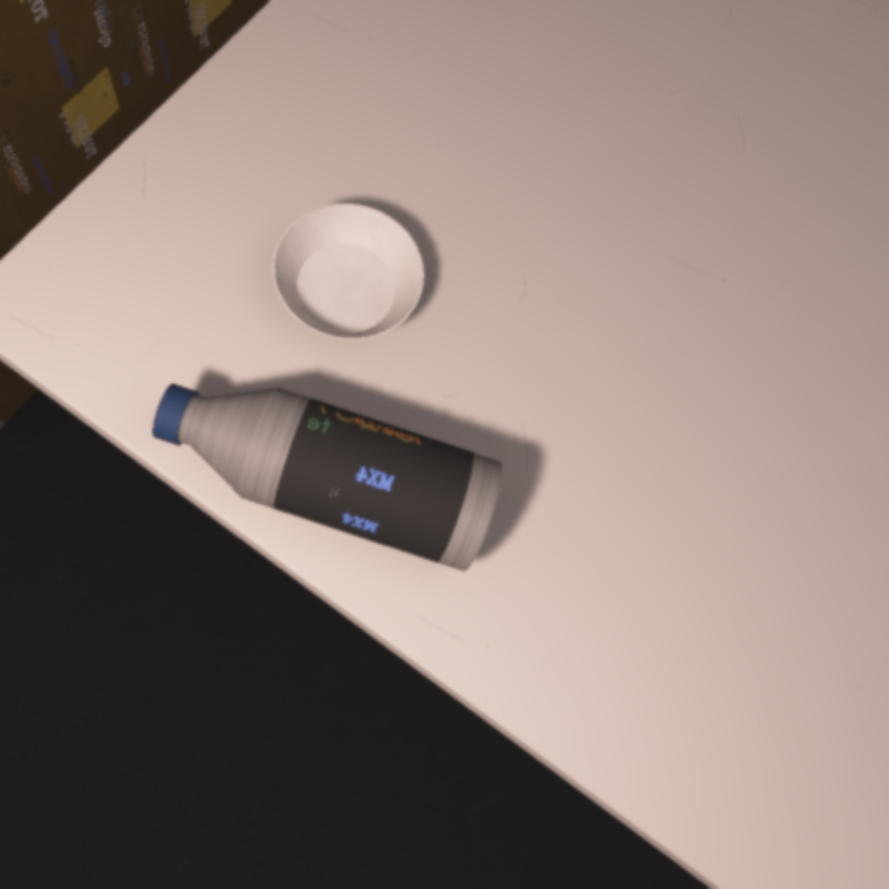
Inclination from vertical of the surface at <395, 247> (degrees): 32 degrees
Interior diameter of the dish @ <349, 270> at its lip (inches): 3.3 inches
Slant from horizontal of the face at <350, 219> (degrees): 59 degrees
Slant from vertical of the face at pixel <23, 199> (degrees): 0 degrees
